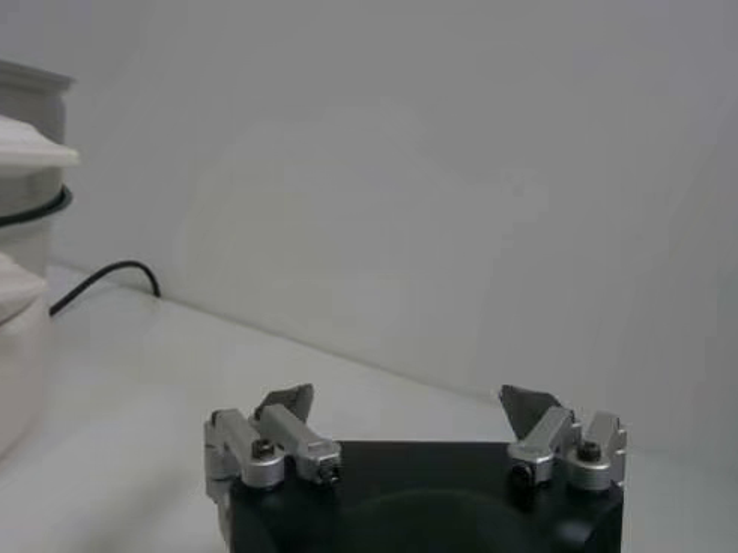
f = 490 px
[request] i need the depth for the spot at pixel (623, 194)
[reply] 41.5 cm
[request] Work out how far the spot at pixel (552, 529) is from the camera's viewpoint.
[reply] 12.5 cm
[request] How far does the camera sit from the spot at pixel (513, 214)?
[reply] 44.6 cm
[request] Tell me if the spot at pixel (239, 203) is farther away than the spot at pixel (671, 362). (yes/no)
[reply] Yes
